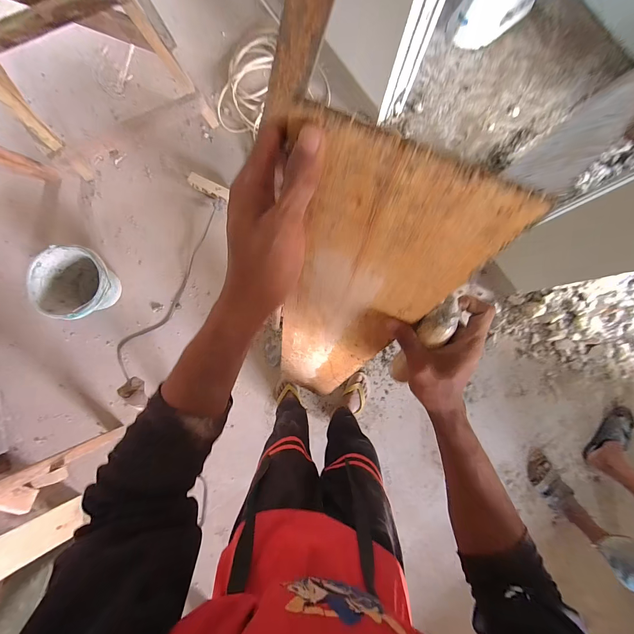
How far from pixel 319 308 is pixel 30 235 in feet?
5.328

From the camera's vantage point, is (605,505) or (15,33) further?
(605,505)

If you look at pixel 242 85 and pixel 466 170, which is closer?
pixel 466 170

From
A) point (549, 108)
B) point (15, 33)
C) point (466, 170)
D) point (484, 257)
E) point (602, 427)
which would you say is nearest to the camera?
point (466, 170)

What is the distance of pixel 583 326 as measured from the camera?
1.193 m

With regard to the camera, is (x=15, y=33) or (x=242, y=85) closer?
(x=15, y=33)

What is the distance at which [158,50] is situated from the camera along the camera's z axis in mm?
936

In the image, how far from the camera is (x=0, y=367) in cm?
123.6

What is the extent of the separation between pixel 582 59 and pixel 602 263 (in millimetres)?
1137

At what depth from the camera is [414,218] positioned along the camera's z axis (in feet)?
0.602

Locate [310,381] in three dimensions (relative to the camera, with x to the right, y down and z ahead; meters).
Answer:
(-0.018, 0.166, 0.742)

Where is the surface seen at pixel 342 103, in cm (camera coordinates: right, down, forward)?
(11.5, -96.0, 129.7)

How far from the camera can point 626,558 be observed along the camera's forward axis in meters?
0.793

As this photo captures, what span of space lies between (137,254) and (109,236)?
123 millimetres

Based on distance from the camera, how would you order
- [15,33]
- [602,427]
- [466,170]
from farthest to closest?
[602,427]
[15,33]
[466,170]

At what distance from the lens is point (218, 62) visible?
1.302 meters

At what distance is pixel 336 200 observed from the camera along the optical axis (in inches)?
7.76

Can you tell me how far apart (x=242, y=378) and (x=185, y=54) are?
1.551 meters

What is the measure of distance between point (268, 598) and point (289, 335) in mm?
330

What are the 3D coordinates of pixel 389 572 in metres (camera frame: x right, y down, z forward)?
(0.112, 0.395, 0.445)

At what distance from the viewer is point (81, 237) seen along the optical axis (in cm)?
128.0

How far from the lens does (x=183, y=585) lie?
0.224 metres

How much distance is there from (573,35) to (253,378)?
2192mm
